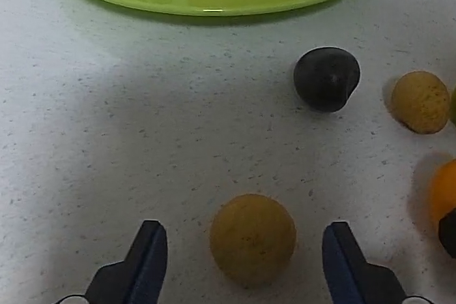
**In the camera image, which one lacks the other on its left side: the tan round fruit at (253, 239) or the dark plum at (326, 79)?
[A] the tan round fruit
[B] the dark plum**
A

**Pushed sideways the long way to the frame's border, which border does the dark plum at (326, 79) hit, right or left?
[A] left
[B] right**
A

